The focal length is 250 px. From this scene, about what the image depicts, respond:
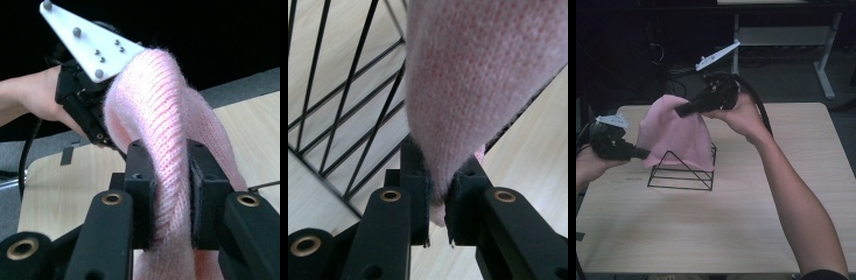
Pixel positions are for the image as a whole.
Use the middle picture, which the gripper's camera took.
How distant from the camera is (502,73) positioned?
0.206 ft

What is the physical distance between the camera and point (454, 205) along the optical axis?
0.273 ft

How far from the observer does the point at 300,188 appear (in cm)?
22.8

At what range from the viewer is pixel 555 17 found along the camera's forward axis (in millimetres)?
55

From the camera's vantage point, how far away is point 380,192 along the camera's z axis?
0.074m

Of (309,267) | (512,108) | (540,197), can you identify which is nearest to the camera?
(309,267)

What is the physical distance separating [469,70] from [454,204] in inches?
1.68

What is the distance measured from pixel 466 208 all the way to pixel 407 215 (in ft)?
0.084

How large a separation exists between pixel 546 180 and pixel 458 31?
0.839 ft

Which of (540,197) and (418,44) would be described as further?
(540,197)

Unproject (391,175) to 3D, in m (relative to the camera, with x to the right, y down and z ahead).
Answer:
(-0.014, 0.013, 0.093)

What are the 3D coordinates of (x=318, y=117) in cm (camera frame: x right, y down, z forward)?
(-11.7, -2.4, 26.3)

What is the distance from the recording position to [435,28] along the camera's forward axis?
64 millimetres

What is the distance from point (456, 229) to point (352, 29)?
313 millimetres

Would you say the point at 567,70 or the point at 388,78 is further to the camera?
the point at 567,70

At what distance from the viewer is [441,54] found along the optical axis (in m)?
0.066

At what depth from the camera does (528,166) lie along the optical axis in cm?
28.1

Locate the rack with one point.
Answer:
(337, 117)
